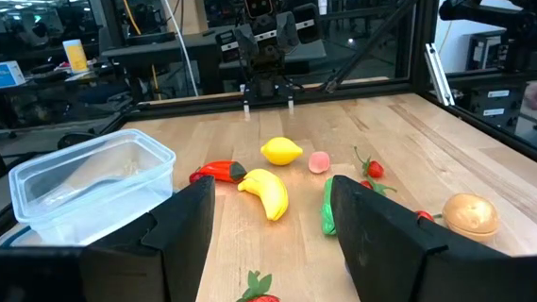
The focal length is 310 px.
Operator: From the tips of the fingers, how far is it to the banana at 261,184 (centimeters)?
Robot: 28.0 cm
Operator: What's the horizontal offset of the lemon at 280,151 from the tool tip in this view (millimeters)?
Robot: 39 mm right
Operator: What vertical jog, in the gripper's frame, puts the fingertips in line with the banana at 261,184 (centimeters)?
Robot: 13.4 cm down
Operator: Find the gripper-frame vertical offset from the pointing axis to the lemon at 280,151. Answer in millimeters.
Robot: 124 mm down
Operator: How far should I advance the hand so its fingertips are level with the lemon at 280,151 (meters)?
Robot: 0.330 m
